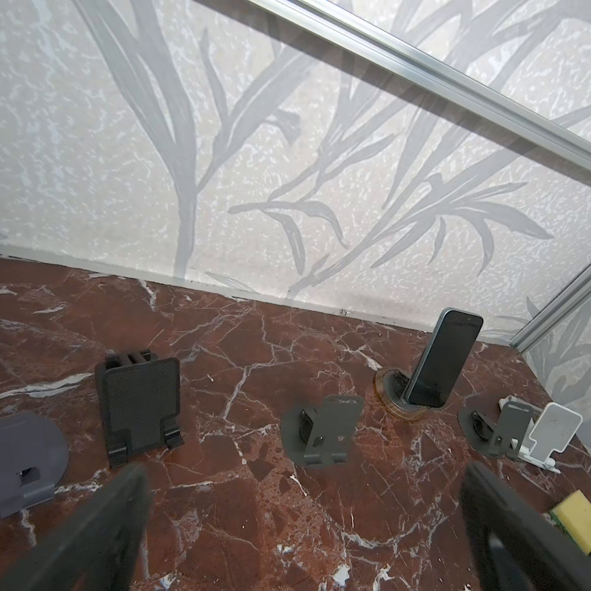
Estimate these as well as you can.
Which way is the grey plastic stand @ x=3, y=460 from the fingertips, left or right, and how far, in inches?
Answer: 9.4 in to the left.
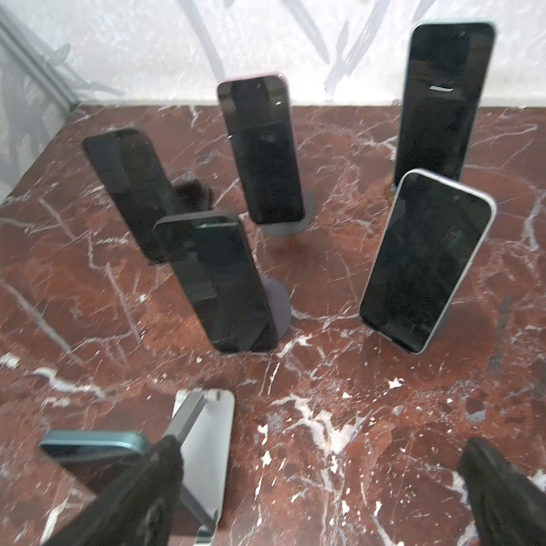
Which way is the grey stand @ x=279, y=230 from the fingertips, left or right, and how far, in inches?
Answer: 1.9 in to the left.
